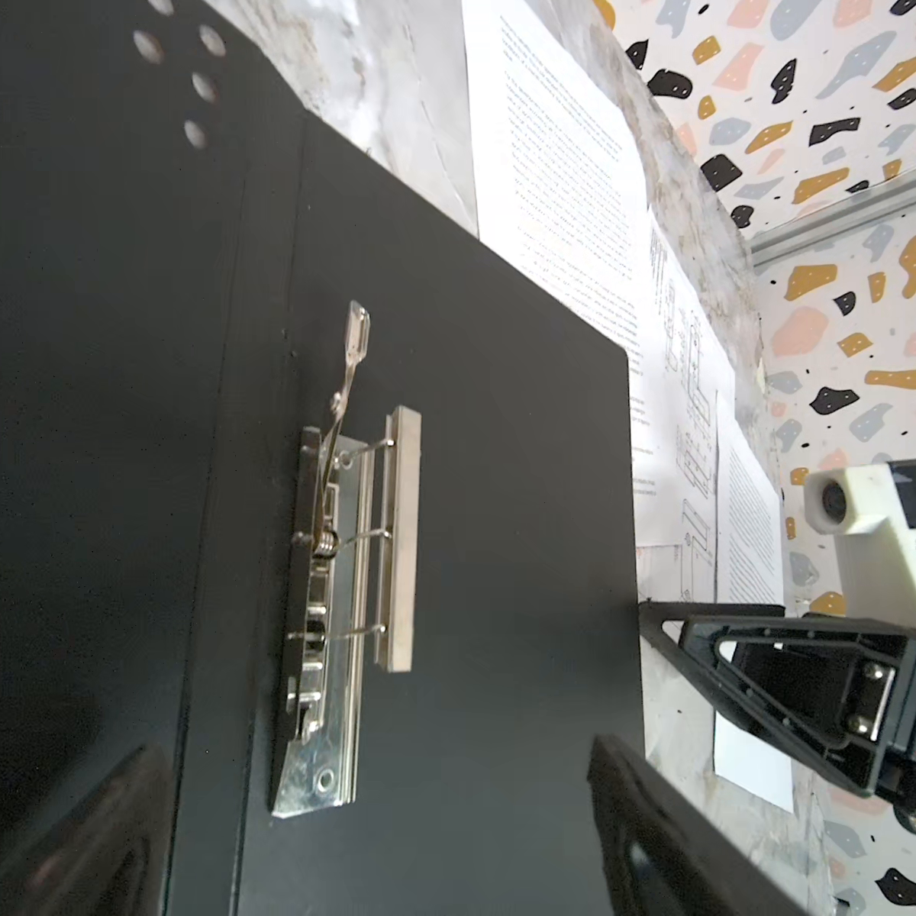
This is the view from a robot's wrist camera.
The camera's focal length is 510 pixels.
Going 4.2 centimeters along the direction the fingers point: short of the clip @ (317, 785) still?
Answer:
no
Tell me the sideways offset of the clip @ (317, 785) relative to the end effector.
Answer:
left: 1.7 centimeters
